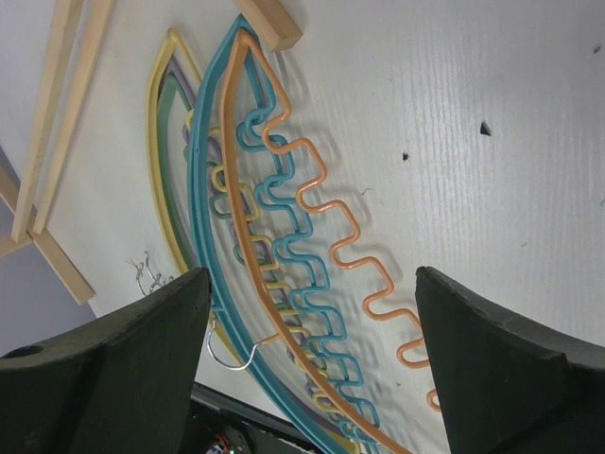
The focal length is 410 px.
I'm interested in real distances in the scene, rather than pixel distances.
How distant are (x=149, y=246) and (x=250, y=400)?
237 millimetres

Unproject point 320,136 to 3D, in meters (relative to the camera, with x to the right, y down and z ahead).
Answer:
(0.013, -0.061, 0.275)

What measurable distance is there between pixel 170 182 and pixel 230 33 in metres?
0.17

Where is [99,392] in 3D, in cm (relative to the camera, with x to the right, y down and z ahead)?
(-3.7, 3.0, 7.5)

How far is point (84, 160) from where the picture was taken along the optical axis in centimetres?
48.0

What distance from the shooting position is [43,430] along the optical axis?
0.203 ft

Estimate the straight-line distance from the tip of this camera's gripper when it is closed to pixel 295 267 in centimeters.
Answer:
20.0

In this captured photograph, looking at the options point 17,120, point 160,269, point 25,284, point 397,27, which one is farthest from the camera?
point 25,284

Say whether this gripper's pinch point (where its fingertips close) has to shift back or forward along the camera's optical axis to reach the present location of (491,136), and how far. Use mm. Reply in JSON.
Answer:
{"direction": "forward", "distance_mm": 63}

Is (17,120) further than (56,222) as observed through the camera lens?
No

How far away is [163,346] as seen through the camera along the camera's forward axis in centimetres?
10.5

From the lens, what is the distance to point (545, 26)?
177mm

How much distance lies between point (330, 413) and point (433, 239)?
24.4 centimetres

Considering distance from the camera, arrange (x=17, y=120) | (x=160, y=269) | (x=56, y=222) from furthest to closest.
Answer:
1. (x=56, y=222)
2. (x=17, y=120)
3. (x=160, y=269)

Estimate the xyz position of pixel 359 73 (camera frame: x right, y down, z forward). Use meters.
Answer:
(0.034, -0.090, 0.238)

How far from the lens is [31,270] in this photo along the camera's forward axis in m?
0.72

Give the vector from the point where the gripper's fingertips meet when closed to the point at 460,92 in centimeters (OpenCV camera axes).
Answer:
(8.0, -8.8, 6.1)

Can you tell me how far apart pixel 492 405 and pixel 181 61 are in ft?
1.01

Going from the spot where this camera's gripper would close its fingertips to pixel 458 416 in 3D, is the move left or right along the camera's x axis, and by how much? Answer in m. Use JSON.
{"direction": "right", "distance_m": 0.038}

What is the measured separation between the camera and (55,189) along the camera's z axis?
550mm

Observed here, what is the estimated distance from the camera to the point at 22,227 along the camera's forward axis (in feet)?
1.98

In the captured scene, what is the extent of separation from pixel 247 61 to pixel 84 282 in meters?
0.56

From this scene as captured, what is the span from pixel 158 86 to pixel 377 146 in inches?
7.52

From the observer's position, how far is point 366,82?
0.782 feet

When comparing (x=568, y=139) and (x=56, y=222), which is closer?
(x=568, y=139)

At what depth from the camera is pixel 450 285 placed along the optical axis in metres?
0.12
